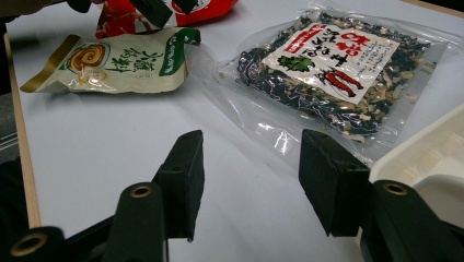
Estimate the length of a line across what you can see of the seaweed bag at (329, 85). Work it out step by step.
True size ≈ 17.9 cm
Edge pixels: (219, 67), (416, 100)
Size in pixels = √((416 - 219)² + (100 - 67)²) = 200 px
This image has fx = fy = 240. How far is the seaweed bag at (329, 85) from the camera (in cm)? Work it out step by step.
Depth = focal length · true size / size in pixels = 240 · 17.9 / 200 = 21.5 cm
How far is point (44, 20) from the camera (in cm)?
38.2
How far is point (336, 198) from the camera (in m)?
0.073
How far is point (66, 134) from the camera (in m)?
0.216
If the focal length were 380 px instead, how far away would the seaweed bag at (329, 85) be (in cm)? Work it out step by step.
Depth = focal length · true size / size in pixels = 380 · 17.9 / 200 = 34.0 cm
